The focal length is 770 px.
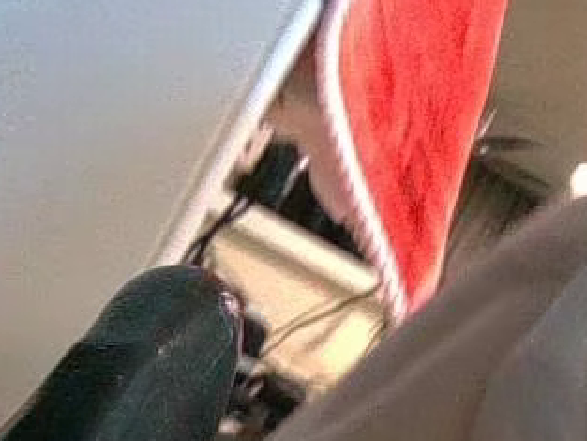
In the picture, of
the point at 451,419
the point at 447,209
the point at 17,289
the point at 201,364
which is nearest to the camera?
the point at 201,364

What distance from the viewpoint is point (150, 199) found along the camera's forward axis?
30.1 centimetres

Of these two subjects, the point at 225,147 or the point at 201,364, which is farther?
the point at 225,147

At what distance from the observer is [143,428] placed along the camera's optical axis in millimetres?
71

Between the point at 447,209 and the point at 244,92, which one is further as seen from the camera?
the point at 447,209

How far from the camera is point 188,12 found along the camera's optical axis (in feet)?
0.969

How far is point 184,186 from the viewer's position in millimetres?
305

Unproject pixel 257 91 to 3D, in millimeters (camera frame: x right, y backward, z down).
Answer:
(-13, -309, -51)

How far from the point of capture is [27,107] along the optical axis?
28.3 cm

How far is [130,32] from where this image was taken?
0.951 feet

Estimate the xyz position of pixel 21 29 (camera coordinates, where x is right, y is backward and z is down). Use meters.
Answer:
(-0.092, -0.279, -0.065)

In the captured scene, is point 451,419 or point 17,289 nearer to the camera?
point 451,419

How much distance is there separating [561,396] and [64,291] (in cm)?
22.9

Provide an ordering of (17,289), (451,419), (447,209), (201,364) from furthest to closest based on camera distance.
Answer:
(447,209) → (17,289) → (451,419) → (201,364)

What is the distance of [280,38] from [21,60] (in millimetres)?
95

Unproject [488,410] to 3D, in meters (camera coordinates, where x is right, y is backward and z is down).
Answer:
(0.030, -0.114, 0.029)

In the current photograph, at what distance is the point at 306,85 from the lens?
371mm

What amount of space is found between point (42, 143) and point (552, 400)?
22.7 cm

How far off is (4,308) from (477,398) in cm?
21.8

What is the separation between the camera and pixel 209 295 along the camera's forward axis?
0.094m

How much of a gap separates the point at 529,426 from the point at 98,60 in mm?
226

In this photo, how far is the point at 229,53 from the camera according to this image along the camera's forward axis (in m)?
0.303

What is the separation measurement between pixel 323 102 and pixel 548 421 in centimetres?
27.6
